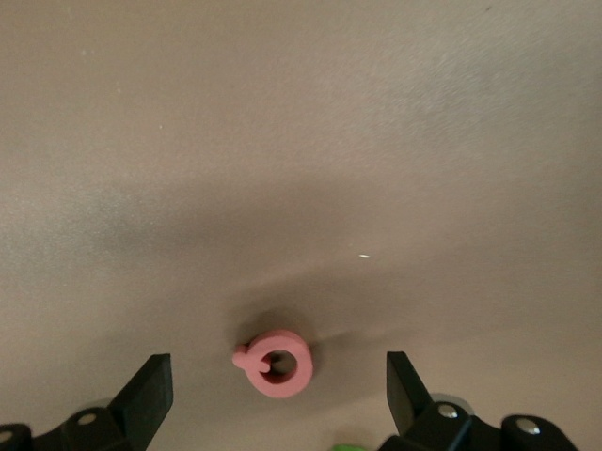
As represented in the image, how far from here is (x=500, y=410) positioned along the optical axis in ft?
0.60

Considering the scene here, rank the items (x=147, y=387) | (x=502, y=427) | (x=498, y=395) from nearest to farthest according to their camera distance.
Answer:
(x=502, y=427) < (x=147, y=387) < (x=498, y=395)

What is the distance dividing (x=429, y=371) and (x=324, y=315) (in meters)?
0.06

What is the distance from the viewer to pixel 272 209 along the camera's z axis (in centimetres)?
16.9

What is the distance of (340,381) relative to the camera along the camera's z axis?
182 millimetres

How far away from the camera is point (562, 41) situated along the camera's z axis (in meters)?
0.15

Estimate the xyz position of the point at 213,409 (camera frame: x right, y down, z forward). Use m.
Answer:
(-0.046, 0.094, 0.187)

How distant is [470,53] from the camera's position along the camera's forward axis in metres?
0.16

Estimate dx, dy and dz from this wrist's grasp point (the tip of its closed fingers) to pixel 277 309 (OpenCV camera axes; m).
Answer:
(-0.002, -0.020, 0.013)

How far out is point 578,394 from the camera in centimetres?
18.0

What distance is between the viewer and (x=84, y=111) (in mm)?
163

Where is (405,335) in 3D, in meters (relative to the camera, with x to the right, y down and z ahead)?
(0.050, 0.053, 0.177)

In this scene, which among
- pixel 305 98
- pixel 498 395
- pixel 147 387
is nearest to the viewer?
pixel 147 387

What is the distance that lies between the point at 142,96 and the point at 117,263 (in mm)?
79

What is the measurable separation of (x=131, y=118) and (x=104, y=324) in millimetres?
101

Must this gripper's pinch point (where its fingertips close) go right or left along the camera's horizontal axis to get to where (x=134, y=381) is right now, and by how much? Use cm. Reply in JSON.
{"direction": "left", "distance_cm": 4.7}

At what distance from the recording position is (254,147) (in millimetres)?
164

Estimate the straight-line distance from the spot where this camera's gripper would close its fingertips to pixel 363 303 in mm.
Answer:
47

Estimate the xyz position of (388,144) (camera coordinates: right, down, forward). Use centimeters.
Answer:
(3.8, -3.7, 16.3)

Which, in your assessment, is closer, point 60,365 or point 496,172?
point 496,172

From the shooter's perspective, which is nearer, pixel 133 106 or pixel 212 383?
pixel 133 106

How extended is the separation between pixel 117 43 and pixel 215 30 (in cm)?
4.4

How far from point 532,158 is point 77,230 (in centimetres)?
21.4

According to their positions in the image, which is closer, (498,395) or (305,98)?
(305,98)

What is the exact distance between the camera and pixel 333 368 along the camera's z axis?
0.18m

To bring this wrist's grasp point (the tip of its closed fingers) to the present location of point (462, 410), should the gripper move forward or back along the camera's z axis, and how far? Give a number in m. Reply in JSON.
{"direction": "back", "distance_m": 0.061}

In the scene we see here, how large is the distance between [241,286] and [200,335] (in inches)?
1.32
